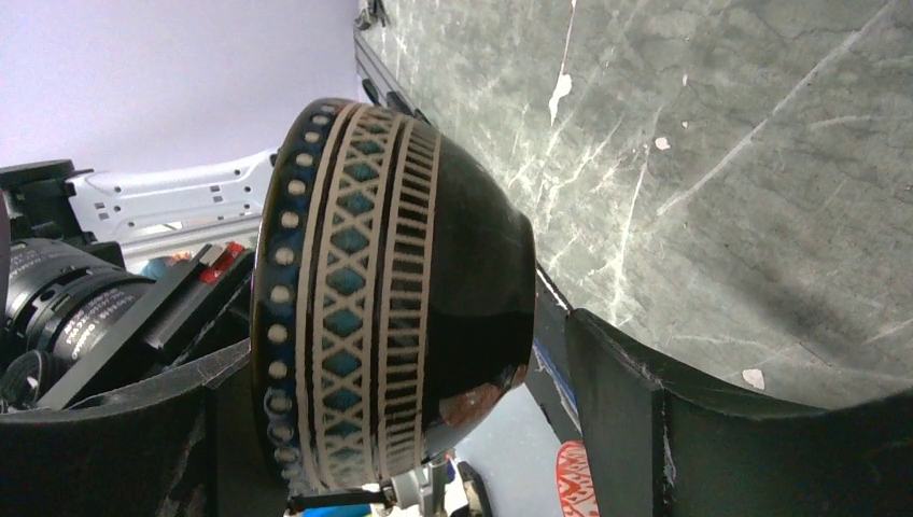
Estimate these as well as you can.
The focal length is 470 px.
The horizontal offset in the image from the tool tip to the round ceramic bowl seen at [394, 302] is 0.9 centimetres left.
